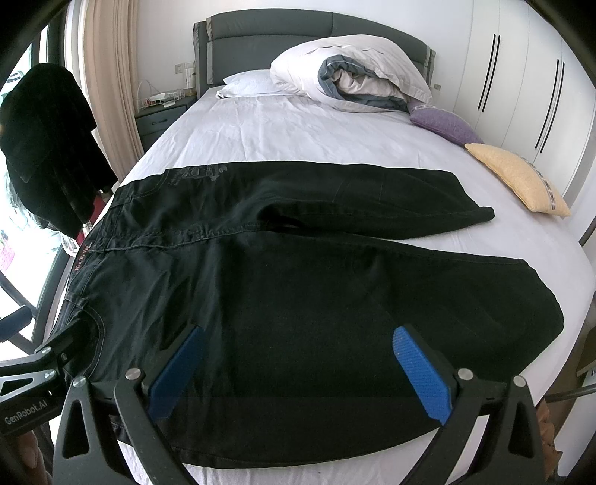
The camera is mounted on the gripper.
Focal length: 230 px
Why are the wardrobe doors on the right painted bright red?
The wardrobe doors on the right are not red; they are white with dark handles.
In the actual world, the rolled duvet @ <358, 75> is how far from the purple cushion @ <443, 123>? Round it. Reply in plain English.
Close to 42 centimeters.
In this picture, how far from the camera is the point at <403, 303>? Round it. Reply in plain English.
The camera is 22 centimeters from the point at <403, 303>.
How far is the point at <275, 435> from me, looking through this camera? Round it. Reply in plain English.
Approximately 13 centimeters.
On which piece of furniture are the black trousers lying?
The black trousers are lying on the bed.
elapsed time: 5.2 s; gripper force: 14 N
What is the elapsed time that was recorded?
The recorded elapsed time is 5.2 s.
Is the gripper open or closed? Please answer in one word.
Open
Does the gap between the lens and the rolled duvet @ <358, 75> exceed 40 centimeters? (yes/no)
yes
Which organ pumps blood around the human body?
The heart pumps blood around the human body.
